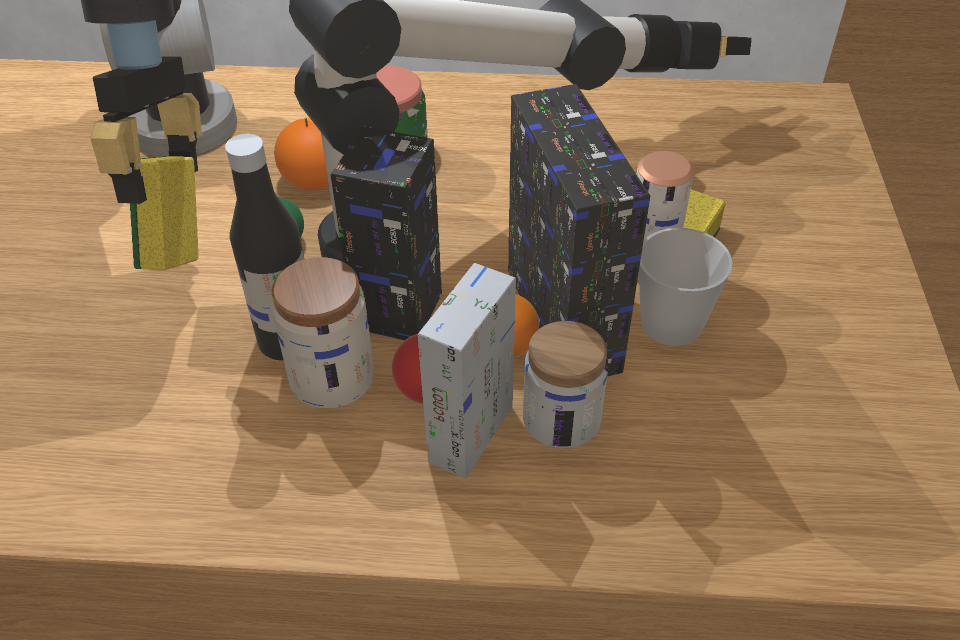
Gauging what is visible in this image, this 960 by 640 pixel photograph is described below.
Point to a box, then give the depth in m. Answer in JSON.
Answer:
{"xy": [574, 217], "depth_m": 0.745}

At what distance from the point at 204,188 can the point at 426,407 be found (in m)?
0.480

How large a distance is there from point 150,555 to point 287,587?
11.4 cm

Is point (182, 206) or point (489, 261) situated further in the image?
point (489, 261)

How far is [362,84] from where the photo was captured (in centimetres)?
84.2

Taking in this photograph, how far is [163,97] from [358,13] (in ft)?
0.688

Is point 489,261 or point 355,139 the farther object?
point 489,261

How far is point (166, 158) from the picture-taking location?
896mm

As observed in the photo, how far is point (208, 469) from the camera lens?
83.1 cm

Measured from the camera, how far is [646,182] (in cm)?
89.8

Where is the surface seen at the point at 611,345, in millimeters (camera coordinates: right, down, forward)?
(120, 23, 867)

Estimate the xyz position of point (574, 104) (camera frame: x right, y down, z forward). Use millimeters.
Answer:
(83, -188, 833)

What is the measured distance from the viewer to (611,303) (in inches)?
32.50

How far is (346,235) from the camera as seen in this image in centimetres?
85.2

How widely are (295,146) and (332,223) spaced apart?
107 mm

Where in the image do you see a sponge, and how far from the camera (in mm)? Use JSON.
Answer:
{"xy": [165, 215], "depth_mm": 882}

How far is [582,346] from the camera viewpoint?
79.4 cm

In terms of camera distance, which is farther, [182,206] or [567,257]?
[182,206]

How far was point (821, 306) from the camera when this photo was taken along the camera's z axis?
0.961 meters
